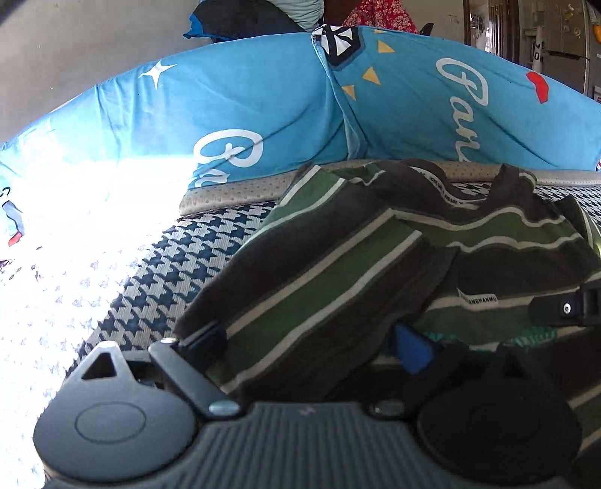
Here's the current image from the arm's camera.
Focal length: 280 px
* **the spot at column 381, row 94 vs the spot at column 288, row 470 nearer:** The spot at column 288, row 470
* **the spot at column 259, row 275 vs the spot at column 331, row 340 nearer:** The spot at column 331, row 340
* **the spot at column 106, row 201 vs the spot at column 317, row 266 nearer:** The spot at column 317, row 266
* **viewer distance to the spot at column 476, row 73:** 25 cm
* **d(the spot at column 106, row 201, the spot at column 331, row 340):** 31 cm
* **direct distance the spot at column 259, row 275–the spot at column 381, row 94:** 23 cm
* **the spot at column 288, row 470 / the spot at column 476, row 73 distance:** 41 cm
